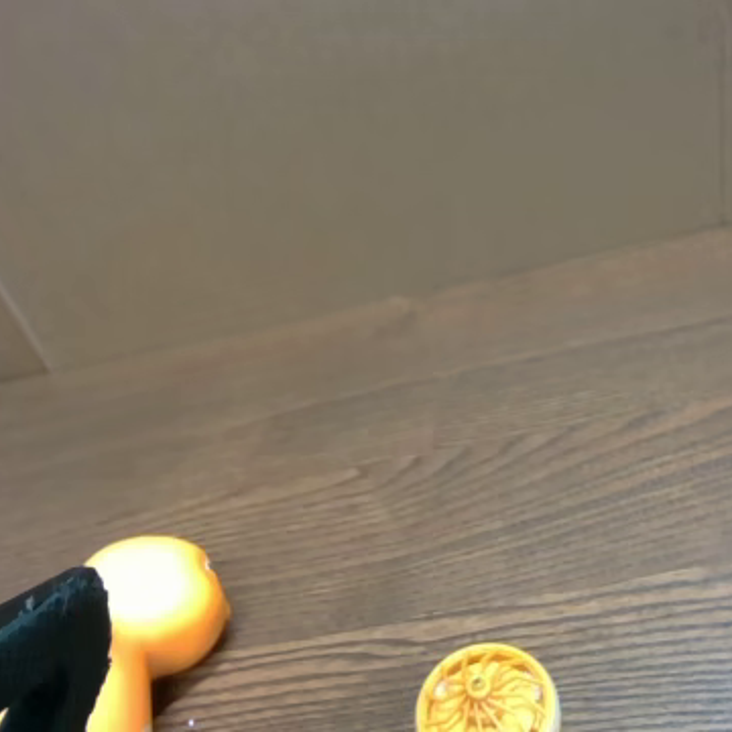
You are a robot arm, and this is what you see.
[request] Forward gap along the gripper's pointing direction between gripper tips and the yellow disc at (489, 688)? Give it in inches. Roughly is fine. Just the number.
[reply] 4
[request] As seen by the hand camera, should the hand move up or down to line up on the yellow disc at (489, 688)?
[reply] down
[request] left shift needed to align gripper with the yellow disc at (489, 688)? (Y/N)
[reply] N.
